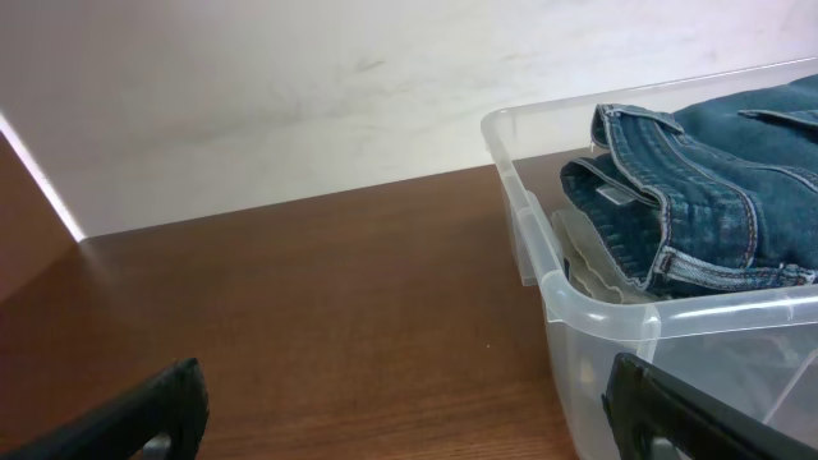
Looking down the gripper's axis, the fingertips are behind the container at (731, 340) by 5.1 cm.
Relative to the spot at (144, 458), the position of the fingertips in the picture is higher.
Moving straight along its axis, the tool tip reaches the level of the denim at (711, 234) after 9.7 cm.
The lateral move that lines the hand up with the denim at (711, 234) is 13.8 cm to the right.
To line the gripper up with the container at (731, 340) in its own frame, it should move 12.2 cm to the right and 3.3 cm down.
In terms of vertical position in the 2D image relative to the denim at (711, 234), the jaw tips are further down.
